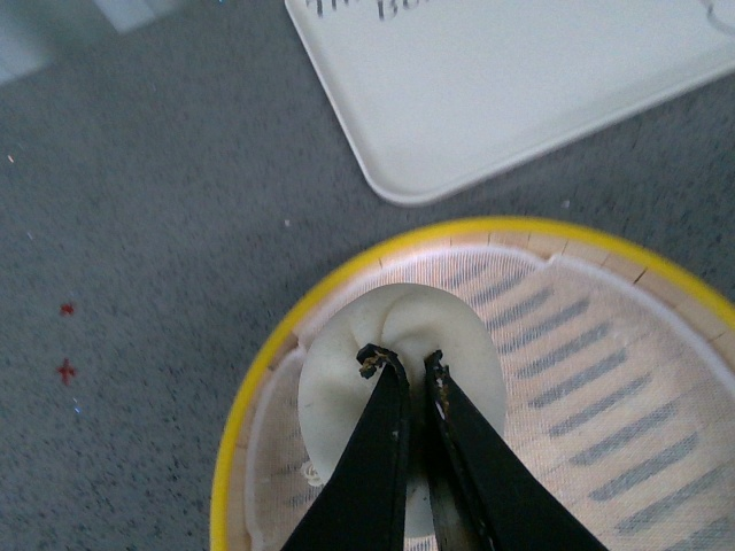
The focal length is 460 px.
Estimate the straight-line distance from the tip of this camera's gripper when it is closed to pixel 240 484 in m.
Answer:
0.12

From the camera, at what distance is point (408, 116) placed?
0.32m

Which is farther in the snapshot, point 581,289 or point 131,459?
point 131,459

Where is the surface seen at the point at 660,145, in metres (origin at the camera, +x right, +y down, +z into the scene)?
(0.171, -0.080, 0.265)

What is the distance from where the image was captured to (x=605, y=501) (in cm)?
18.6

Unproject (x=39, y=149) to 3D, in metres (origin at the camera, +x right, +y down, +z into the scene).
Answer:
(-0.289, -0.117, 0.400)

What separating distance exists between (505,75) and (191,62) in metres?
0.27

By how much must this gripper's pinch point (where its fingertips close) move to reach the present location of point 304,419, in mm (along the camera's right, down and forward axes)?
(-23, 10, 4)

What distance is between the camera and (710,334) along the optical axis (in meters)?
0.18

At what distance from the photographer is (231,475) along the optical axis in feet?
0.60

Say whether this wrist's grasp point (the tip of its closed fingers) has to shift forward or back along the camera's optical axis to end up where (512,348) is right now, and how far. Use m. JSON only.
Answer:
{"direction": "forward", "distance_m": 0.117}

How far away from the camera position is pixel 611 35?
309mm

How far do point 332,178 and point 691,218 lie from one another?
0.21 metres

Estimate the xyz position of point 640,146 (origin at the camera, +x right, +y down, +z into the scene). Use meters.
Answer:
(0.160, -0.080, 0.267)

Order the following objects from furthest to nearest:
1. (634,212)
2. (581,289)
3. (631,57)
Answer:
(631,57), (634,212), (581,289)

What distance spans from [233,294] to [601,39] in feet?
0.99

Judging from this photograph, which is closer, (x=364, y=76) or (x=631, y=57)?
(x=631, y=57)

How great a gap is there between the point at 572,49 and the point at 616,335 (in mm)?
211

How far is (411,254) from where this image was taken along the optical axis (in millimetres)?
217

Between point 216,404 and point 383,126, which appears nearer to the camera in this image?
point 216,404

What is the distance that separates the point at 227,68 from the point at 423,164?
21.0cm

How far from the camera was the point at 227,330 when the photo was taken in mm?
285

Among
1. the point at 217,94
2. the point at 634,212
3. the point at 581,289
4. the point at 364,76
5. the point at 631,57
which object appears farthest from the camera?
the point at 217,94

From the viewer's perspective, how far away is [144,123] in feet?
1.26

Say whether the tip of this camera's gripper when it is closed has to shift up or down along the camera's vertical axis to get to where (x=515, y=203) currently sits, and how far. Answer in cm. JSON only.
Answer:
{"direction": "up", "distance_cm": 6.7}

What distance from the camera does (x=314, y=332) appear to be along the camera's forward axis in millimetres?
215

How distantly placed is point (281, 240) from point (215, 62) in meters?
0.20
